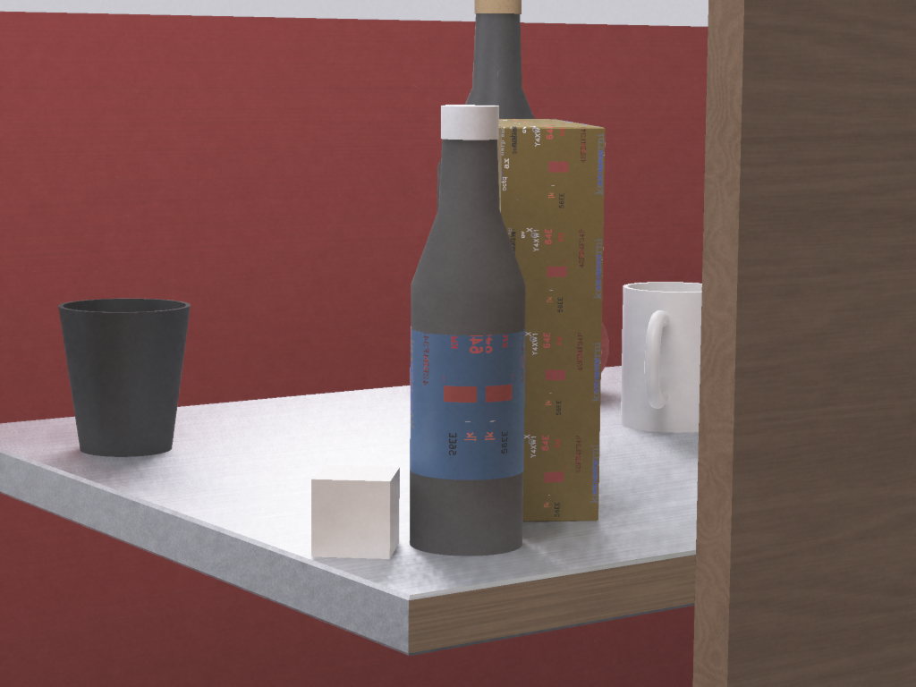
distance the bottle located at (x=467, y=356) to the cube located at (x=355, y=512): 0.10 metres
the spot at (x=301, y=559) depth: 1.14 metres
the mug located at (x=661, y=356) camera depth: 1.53 metres
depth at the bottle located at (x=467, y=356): 1.13 metres
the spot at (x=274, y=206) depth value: 1.92 metres
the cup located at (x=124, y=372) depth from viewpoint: 1.41 metres
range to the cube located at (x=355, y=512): 1.13 metres
